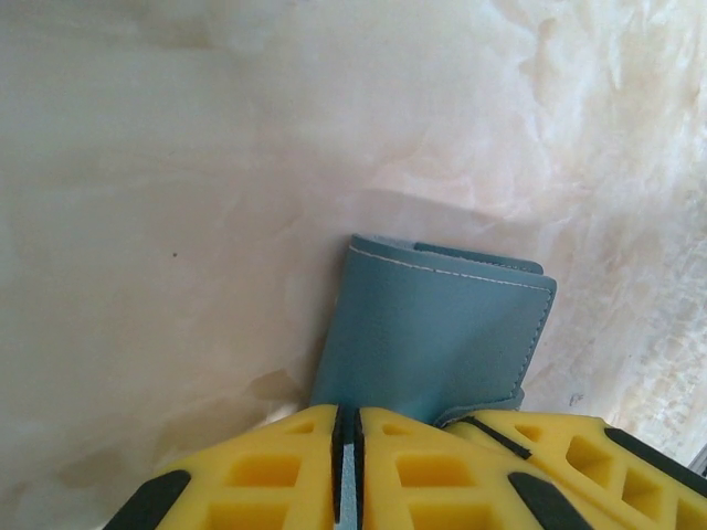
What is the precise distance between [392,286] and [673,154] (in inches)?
7.62

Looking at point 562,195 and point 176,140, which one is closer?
point 176,140

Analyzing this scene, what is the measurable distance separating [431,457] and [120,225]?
0.205ft

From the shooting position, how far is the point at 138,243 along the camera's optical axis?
0.236 ft

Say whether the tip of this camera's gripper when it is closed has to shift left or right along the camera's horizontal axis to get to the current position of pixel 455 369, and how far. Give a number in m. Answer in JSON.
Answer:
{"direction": "right", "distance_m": 0.028}

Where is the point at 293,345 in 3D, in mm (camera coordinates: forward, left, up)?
(97, 12, -17)

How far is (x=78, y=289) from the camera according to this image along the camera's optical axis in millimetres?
68

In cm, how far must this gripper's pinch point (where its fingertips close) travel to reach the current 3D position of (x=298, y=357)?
1.9

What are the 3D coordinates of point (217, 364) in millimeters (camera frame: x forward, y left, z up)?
(87, 26, -19)

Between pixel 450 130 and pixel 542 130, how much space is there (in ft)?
0.144

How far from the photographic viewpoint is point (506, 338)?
12.1cm

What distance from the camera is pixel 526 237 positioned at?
14.5cm

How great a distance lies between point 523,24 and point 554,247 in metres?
0.077

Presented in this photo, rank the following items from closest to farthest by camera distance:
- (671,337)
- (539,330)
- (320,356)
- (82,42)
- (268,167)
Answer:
(82,42) → (268,167) → (320,356) → (539,330) → (671,337)

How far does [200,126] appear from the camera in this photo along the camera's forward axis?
0.073 metres

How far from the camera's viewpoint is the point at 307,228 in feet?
0.300

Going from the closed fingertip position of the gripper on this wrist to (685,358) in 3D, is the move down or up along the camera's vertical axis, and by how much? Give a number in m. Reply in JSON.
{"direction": "down", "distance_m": 0.035}

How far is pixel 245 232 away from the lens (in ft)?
0.273

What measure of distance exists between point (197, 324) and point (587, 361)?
0.642ft

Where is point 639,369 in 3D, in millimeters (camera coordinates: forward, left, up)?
(267, -182, -62)

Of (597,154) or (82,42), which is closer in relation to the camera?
(82,42)

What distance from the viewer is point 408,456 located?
6.9 cm

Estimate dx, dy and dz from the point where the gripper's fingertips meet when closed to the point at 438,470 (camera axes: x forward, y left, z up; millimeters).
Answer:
(-23, -14, 1)

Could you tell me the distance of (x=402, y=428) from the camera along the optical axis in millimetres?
79

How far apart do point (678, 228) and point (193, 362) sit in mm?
269

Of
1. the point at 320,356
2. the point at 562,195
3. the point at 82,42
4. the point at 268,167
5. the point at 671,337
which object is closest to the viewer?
the point at 82,42
